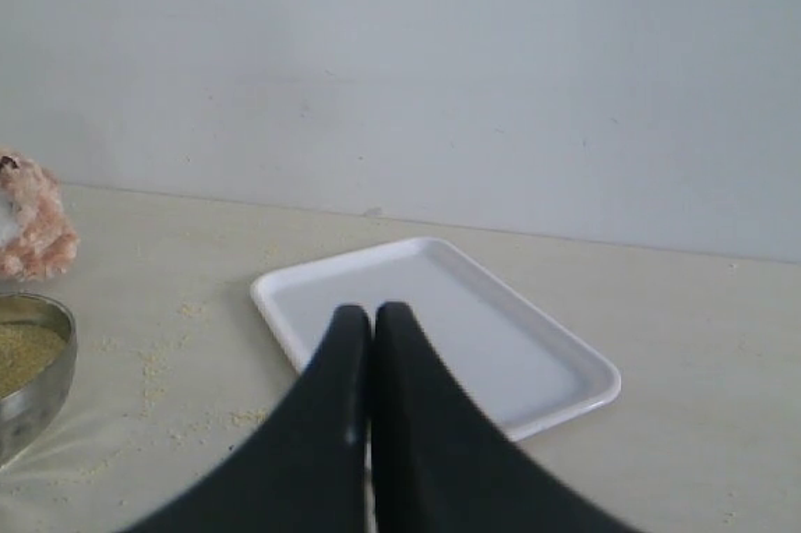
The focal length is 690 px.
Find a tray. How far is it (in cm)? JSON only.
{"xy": [491, 329], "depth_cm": 53.4}
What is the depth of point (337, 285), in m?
0.60
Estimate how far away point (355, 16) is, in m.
0.65
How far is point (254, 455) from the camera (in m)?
0.07
